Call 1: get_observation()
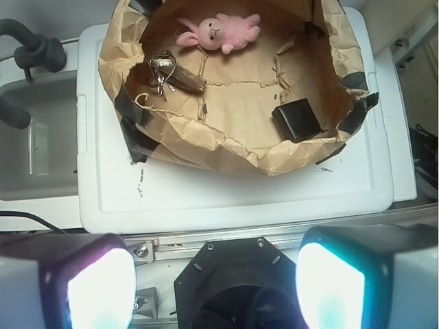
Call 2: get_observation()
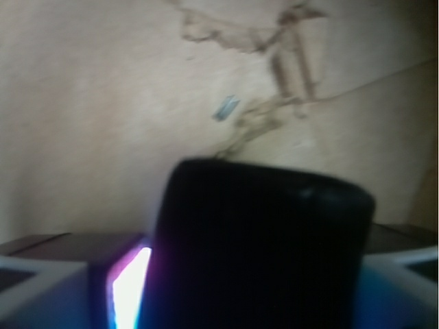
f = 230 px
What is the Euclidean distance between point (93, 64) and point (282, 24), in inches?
2.1 in

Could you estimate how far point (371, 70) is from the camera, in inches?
2.4 in

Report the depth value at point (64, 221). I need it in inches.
2.5 in

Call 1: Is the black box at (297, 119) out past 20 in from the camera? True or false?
false

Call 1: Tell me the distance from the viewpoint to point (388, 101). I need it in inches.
11.8 in

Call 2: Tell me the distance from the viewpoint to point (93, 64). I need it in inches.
2.4 in

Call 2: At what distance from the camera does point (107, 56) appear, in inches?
2.4 in

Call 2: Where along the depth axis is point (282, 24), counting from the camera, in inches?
2.3 in

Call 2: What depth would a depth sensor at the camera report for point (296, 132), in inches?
2.4 in

